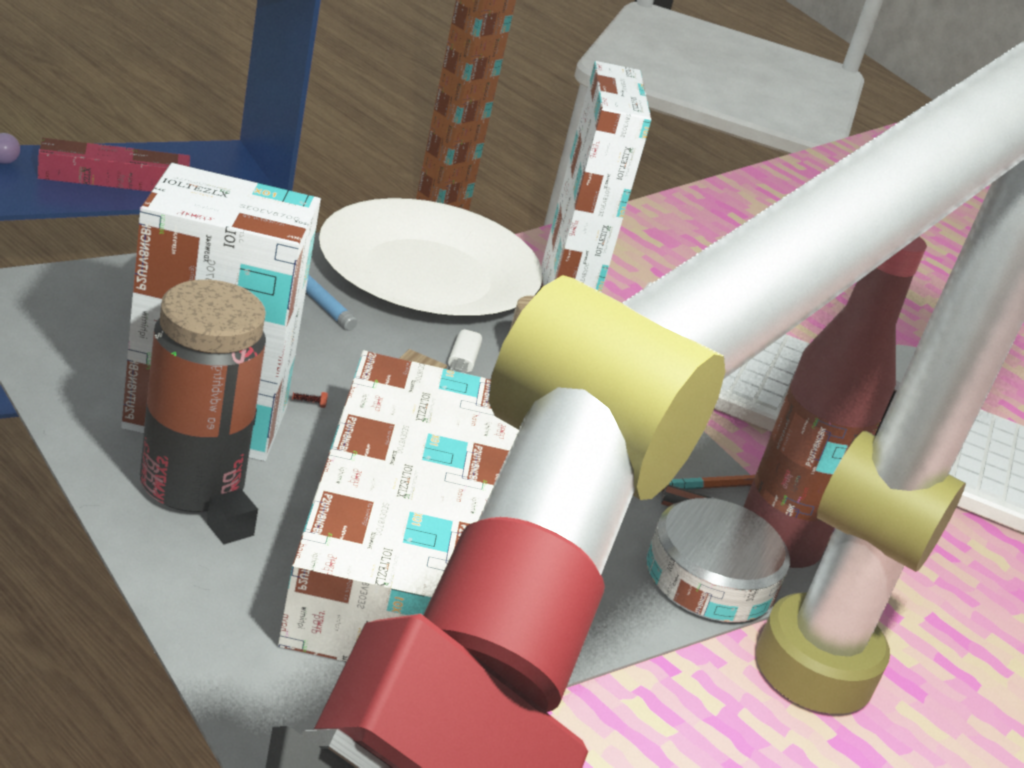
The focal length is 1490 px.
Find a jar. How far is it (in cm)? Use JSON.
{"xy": [202, 393], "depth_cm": 83.4}
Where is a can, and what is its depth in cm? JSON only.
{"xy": [717, 560], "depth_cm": 90.2}
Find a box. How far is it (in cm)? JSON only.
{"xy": [598, 176], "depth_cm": 107.1}
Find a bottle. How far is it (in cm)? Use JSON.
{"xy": [832, 406], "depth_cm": 90.3}
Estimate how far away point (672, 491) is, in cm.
98.9
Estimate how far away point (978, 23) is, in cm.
381.9
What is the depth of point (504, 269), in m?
1.199
